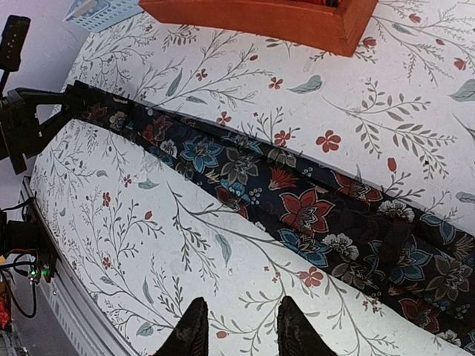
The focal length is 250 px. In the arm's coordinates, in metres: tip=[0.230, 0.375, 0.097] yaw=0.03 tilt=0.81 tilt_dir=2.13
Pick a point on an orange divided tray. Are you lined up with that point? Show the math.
Orange divided tray: at (334, 30)
Where the gripper would land if it went straight down: (298, 274)
Gap right in the image ≈ 0.053 m
Gap up in the image ≈ 0.162 m
Image right, in the arm's axes = (cos(yaw), sin(yaw)) = (cos(0.03), sin(0.03)) = (1.000, 0.030)
Image up, in the arm's axes = (-sin(yaw), cos(yaw)) = (-0.030, 1.000)
Move = gap right × image right + gap up × image up = 0.053 × (1.000, 0.030) + 0.162 × (-0.030, 1.000) = (0.048, 0.164) m
Target = tip + move = (0.230, 0.375) + (0.048, 0.164) = (0.278, 0.539) m
Length of the move = √(0.048² + 0.164²) = 0.171 m
Lined up (within 0.02 m)? 0.171 ≥ 0.02, so no
